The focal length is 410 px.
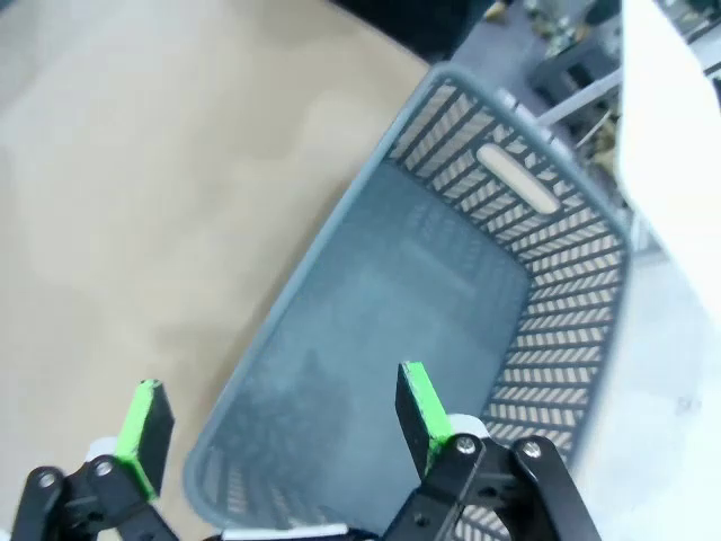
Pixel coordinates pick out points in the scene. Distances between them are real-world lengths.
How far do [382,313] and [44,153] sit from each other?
316 mm

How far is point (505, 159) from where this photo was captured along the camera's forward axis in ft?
0.961

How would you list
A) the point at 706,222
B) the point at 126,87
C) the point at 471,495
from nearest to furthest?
the point at 471,495 < the point at 126,87 < the point at 706,222

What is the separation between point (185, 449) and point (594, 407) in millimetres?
290

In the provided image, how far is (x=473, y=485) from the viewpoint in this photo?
0.086 m

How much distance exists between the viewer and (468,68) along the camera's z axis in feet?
5.546

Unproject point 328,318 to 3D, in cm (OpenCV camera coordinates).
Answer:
(-2.4, 3.0, 31.2)

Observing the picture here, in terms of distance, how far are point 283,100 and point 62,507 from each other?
0.344m

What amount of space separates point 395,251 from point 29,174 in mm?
320

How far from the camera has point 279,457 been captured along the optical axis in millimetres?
279

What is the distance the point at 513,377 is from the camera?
13.21 inches

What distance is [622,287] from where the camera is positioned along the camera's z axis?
0.276m

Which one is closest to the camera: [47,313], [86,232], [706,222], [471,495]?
[471,495]

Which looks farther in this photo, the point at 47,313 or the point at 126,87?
the point at 126,87

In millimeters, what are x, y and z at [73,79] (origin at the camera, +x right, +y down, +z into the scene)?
(-256, -178, 271)

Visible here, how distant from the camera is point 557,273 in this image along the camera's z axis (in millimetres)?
359

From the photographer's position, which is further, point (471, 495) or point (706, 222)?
point (706, 222)

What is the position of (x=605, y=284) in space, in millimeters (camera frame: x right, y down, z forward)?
(203, 5, 297)

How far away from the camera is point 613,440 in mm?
1270

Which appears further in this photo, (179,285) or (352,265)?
(352,265)

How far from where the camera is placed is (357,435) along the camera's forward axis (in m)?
0.302

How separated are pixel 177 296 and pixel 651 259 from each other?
0.865m

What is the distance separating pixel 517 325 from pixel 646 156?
497 mm
